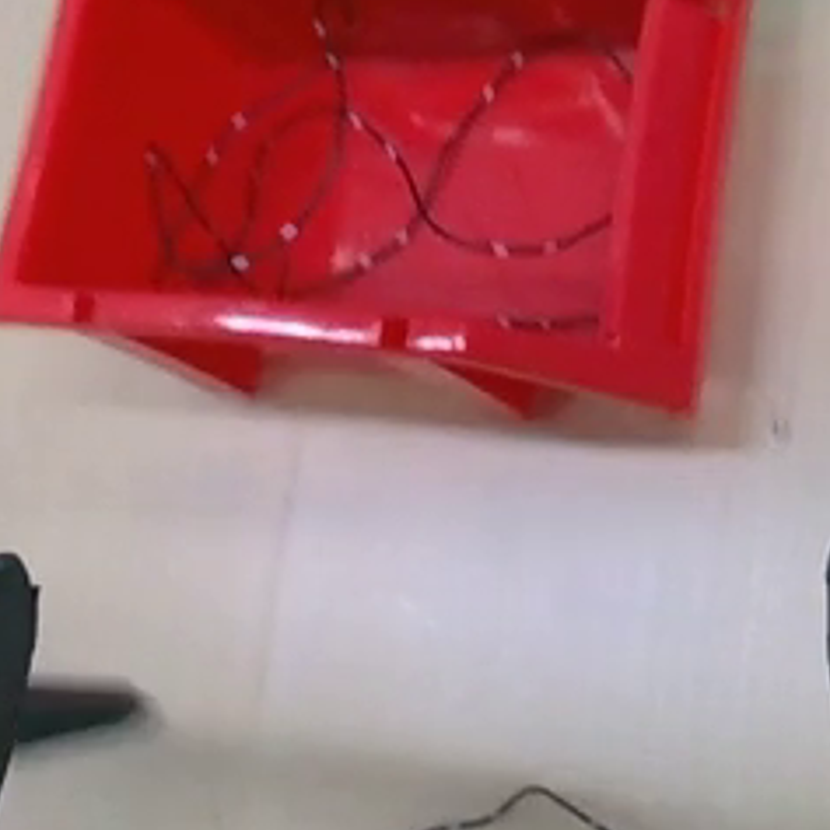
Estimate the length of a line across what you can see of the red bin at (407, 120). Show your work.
True size ≈ 18.0 cm
Edge pixels: (43, 83), (720, 173)
Size in the image = √((720 − 43)² + (173 − 83)²) = 683 px
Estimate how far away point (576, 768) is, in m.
0.350
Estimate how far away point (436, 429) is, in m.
0.388
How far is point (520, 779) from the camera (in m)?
0.356
